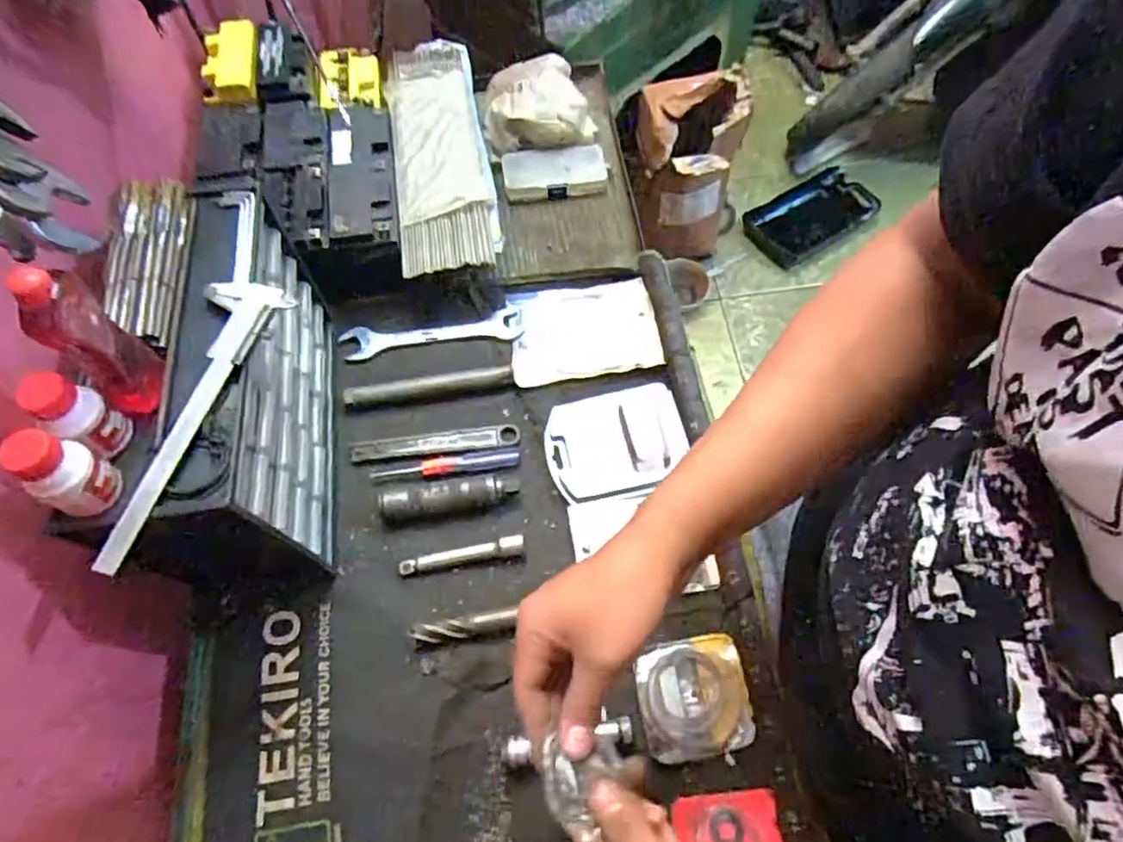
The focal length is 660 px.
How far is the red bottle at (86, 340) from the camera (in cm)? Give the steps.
Opposite edges: (9, 271), (160, 399)
Physical size across the view: about 12.7 cm
Size in pixels = sqrt((160 - 9)^2 + (399 - 271)^2) = 198 px
Depth = focal length * physical size / size in pixels = 660 * 12.7 / 198 = 42.3 cm
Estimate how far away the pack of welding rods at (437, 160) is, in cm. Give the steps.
Opposite edges: (425, 43), (453, 269)
Physical size across the view: about 27.2 cm
Size in pixels = sqrt((453 - 425)^2 + (269 - 43)^2) = 228 px
Depth = focal length * physical size / size in pixels = 660 * 27.2 / 228 = 78.7 cm
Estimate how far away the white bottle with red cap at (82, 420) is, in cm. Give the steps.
Opposite edges: (17, 385), (131, 438)
Physical size across the view: about 8.2 cm
Size in pixels = sqrt((131 - 17)^2 + (438 - 385)^2) = 126 px
Depth = focal length * physical size / size in pixels = 660 * 8.2 / 126 = 43.0 cm
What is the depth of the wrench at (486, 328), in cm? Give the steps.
Opposite edges: (339, 343), (521, 318)
Physical size across the view: about 20.8 cm
Size in pixels = sqrt((521 - 339)^2 + (343 - 318)^2) = 184 px
Depth = focal length * physical size / size in pixels = 660 * 20.8 / 184 = 74.6 cm
